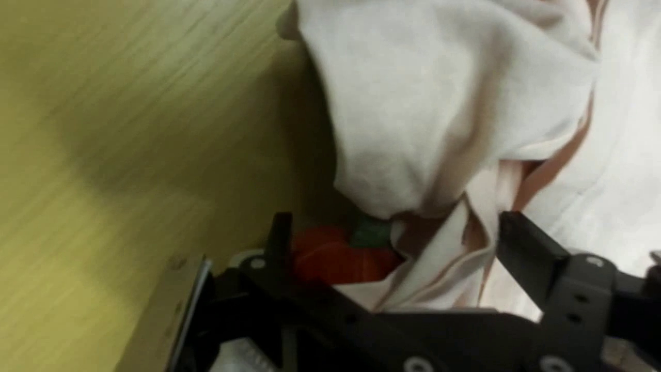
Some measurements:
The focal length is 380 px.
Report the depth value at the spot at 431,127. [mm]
approx. 139mm
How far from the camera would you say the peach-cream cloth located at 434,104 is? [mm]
approx. 138mm
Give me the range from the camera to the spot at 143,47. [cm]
approx. 15.9cm
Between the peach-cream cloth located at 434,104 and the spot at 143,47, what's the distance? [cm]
approx. 12.2cm
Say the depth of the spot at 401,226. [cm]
approx. 15.5cm
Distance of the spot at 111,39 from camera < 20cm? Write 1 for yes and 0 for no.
1
